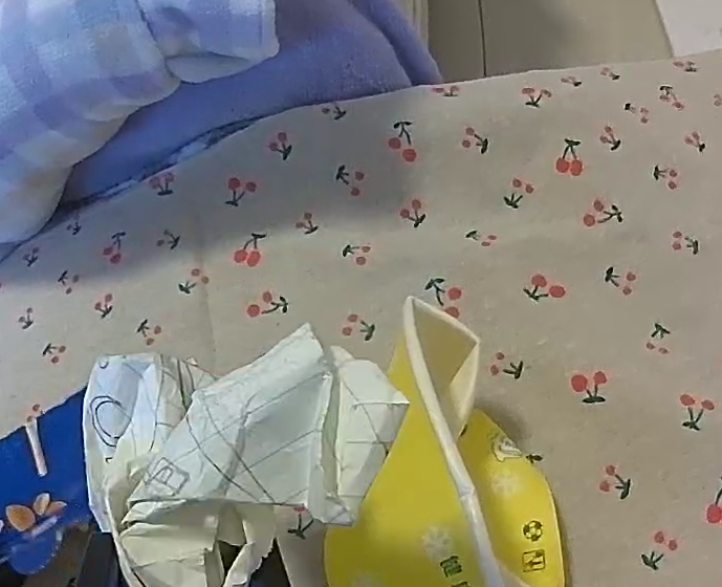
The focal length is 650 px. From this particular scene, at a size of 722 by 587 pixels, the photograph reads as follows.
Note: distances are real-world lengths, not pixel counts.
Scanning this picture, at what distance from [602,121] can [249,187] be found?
0.578 ft

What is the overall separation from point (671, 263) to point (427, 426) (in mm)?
152

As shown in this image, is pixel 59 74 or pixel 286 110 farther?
pixel 286 110

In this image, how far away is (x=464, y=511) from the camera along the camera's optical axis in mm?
155

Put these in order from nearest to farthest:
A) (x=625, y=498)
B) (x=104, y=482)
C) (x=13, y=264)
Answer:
(x=104, y=482)
(x=625, y=498)
(x=13, y=264)

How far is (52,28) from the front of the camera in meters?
0.221

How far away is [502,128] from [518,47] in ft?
2.044

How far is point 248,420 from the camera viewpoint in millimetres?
100

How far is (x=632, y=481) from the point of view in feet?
0.701

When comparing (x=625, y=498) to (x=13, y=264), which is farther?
(x=13, y=264)

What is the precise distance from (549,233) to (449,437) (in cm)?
13.9

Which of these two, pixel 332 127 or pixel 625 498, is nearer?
pixel 625 498

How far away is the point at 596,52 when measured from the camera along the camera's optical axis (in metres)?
0.808

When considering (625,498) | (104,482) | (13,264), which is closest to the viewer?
(104,482)

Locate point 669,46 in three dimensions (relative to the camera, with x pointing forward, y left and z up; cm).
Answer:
(79.9, -45.5, 35.2)

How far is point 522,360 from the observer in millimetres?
245

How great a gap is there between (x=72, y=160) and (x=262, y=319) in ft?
0.389

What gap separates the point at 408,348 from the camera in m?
0.188

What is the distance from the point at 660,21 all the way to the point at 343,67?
0.774 meters

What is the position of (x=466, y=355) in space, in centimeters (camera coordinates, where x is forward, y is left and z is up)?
(20.6, -3.4, -1.9)

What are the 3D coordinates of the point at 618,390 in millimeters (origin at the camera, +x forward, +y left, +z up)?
(232, -100, -33)

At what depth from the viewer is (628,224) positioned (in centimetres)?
26.7

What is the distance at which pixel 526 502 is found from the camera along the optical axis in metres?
0.199
